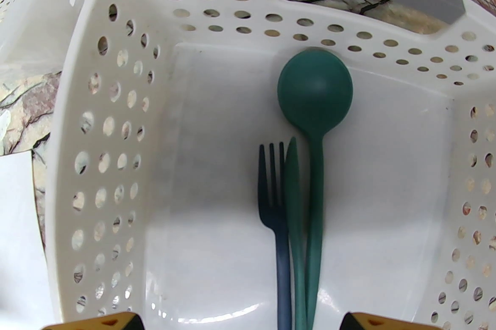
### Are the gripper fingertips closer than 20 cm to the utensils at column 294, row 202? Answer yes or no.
yes

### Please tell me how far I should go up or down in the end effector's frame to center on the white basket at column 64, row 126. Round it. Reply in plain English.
Offset is 6 cm up.

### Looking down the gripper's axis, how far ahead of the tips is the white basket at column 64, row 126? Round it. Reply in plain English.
Around 2 cm to go.

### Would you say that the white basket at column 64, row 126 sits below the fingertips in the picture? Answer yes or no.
No.

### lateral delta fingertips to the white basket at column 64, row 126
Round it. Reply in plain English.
About 6 cm to the left.

